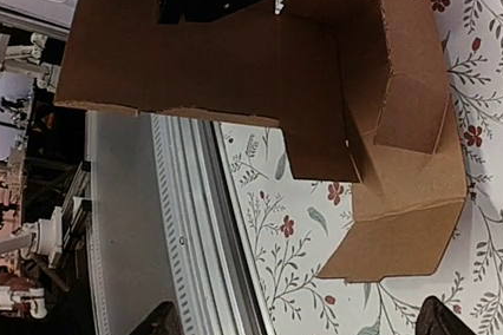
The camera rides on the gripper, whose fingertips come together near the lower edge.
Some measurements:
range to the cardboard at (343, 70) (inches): 12.8
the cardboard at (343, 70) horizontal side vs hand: right
